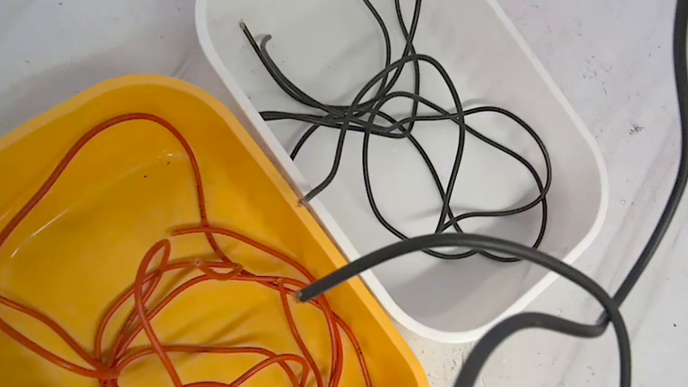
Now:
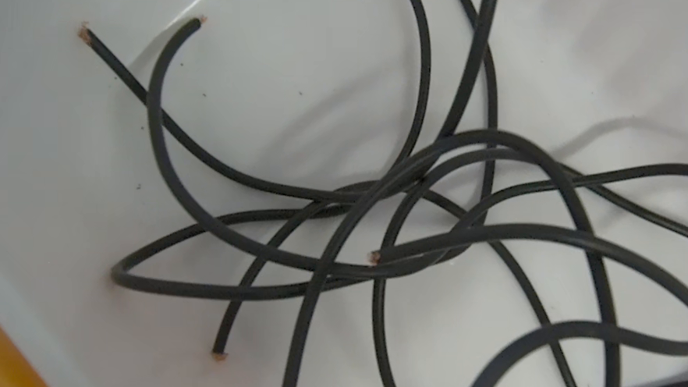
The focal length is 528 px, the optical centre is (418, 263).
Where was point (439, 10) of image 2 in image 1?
[394, 32]
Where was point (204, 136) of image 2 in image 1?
[284, 76]
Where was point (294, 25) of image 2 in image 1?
[328, 35]
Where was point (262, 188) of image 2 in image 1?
[308, 101]
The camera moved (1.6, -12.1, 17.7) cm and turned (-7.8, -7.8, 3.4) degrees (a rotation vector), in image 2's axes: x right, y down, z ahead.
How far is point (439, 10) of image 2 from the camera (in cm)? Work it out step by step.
In image 1: (394, 32)
Lens distortion: small, but non-square pixels can throw off triangulation
Depth by eye ~ 17.1 cm
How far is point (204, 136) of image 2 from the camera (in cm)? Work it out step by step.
In image 1: (284, 76)
Lens distortion: small, but non-square pixels can throw off triangulation
Depth by eye ~ 16.1 cm
